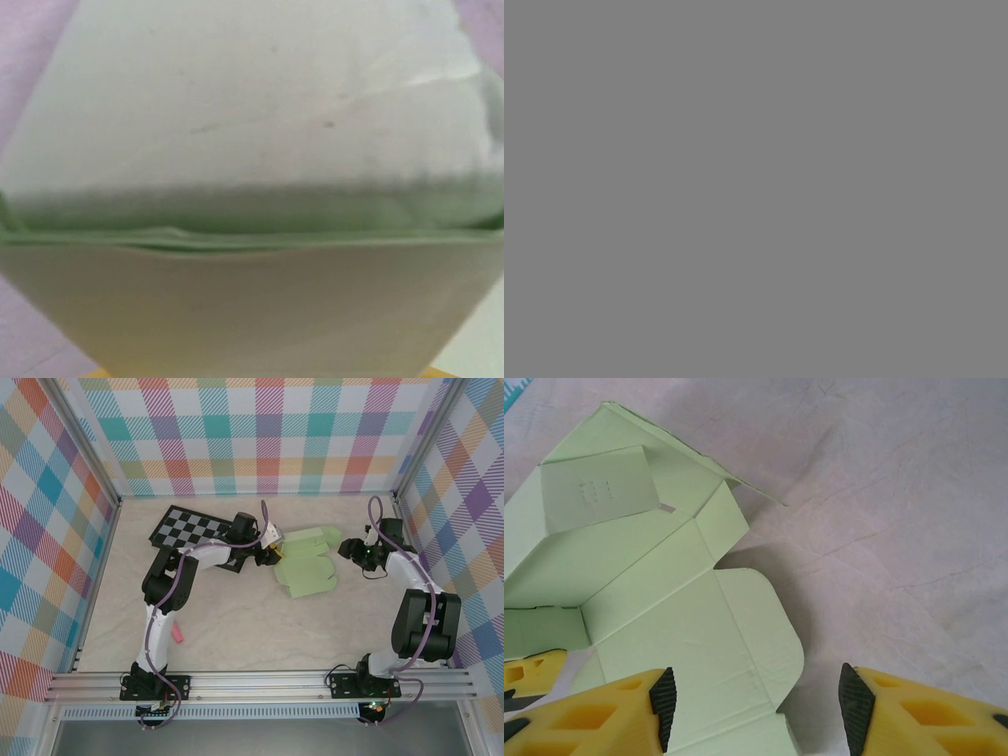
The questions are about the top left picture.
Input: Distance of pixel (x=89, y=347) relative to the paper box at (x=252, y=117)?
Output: ~3.5cm.
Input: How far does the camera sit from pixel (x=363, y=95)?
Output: ~4.3cm.
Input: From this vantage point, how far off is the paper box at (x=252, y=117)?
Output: ~4.3cm.
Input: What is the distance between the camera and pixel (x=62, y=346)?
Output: ~14.8cm.
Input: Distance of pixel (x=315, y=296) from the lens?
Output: ~4.4cm.
